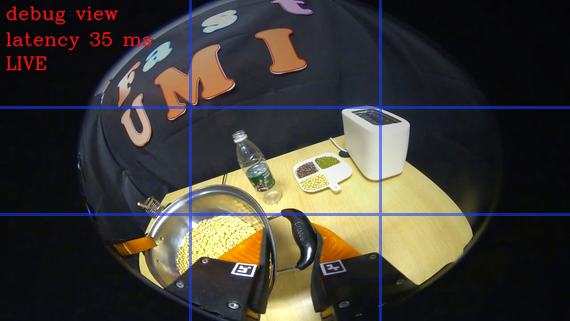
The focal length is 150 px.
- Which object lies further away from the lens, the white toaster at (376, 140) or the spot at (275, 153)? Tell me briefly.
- Looks like the spot at (275, 153).
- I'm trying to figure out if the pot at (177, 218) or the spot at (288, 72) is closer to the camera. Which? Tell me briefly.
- It's the pot at (177, 218).
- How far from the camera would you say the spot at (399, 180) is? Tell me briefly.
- Approximately 29 cm.
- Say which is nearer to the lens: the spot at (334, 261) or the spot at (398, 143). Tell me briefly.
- Closer: the spot at (334, 261)
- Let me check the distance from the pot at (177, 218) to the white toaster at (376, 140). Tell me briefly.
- It comes to 43 cm.
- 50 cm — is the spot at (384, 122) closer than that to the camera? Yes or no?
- Yes.
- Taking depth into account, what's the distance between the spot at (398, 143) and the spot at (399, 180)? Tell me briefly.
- Around 12 cm, point to point.
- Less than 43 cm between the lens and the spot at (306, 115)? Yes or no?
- No.
